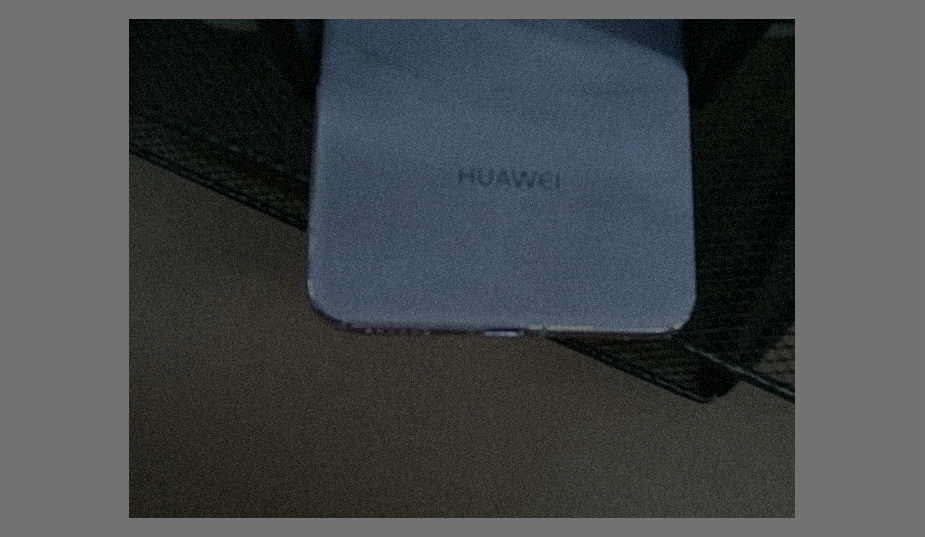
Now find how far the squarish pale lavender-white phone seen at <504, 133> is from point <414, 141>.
Roughly 1.6 cm in a straight line.
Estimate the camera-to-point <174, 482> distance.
The depth is 21.1 cm.
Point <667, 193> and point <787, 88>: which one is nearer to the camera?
Point <667, 193>, I think.
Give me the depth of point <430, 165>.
It's roughly 12.2 cm from the lens.
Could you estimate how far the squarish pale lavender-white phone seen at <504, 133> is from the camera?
Depth: 12.5 cm.
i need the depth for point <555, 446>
The camera is 21.4 cm from point <555, 446>.
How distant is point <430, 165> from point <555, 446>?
~12.5 cm
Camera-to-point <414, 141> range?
Point <414, 141> sits about 12.3 cm away.
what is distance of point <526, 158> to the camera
I'd estimate 12.4 cm.
